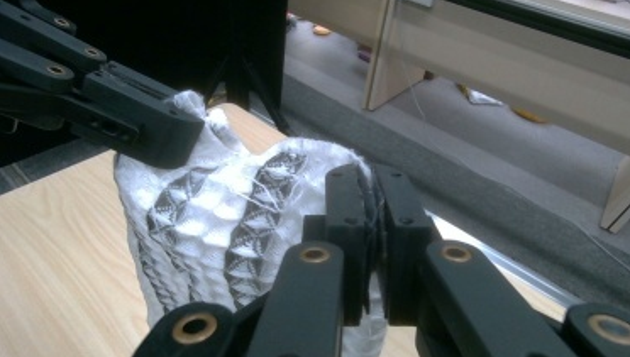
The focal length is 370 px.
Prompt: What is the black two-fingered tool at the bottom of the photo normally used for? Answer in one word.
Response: Gripping

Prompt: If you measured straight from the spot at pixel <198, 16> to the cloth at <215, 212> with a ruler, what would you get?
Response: roughly 147 cm

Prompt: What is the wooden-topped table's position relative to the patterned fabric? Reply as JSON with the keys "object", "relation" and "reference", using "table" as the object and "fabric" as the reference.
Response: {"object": "table", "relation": "under", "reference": "fabric"}

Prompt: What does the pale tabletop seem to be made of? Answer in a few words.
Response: Light wood or wood laminate

